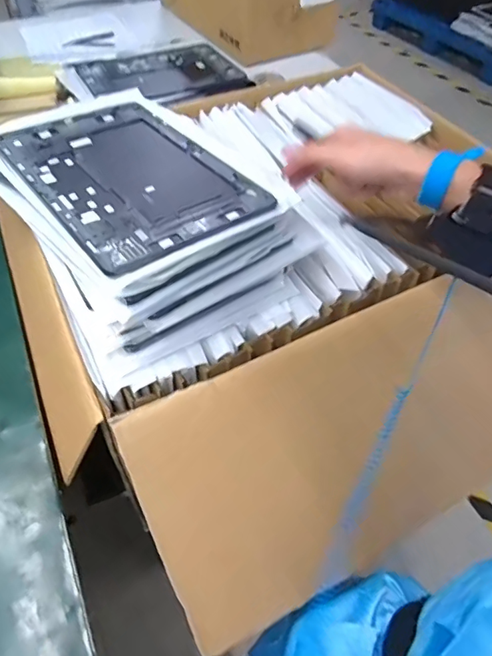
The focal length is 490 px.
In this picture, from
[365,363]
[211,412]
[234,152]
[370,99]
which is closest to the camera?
[211,412]

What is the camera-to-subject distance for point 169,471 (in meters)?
0.423

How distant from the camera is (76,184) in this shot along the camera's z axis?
17.23 inches

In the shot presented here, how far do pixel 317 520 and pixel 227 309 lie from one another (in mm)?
210

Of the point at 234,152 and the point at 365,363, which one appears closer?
the point at 365,363

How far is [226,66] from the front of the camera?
83.8cm

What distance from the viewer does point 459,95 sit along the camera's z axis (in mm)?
2297

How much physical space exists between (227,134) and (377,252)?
0.306 metres

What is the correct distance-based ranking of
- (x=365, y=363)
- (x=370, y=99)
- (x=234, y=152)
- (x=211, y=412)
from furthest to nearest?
(x=370, y=99), (x=234, y=152), (x=365, y=363), (x=211, y=412)

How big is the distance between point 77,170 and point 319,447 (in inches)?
13.68

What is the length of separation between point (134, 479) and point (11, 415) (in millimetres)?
162

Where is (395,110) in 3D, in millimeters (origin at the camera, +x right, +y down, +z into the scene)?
(229, -335, 730)

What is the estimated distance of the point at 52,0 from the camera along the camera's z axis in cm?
156.8

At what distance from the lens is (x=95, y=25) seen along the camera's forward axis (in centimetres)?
103.4

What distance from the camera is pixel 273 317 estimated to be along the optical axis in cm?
48.5

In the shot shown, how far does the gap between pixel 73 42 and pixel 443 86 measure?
6.361ft

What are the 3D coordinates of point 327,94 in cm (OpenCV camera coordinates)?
(13.4, -38.2, 77.3)

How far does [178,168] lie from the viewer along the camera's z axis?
1.523 feet

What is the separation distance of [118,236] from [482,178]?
0.972 ft

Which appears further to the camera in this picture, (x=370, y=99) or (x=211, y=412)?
(x=370, y=99)

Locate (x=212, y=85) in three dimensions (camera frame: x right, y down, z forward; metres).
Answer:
(-0.057, -0.404, 0.785)

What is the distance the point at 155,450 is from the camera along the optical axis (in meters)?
0.418

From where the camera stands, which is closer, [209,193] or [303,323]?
[209,193]
